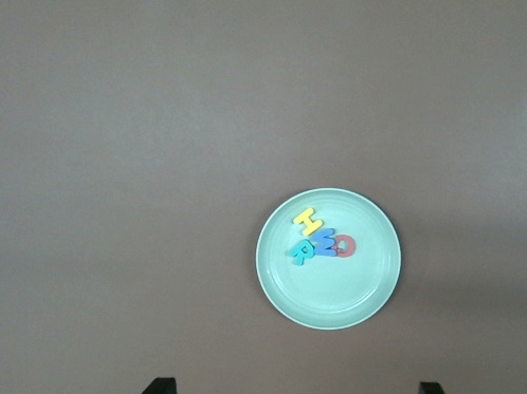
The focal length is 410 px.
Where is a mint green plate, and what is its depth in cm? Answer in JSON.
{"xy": [328, 293], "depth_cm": 59.4}
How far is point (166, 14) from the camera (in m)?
0.54
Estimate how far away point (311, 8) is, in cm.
53.8
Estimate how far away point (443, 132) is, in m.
0.56
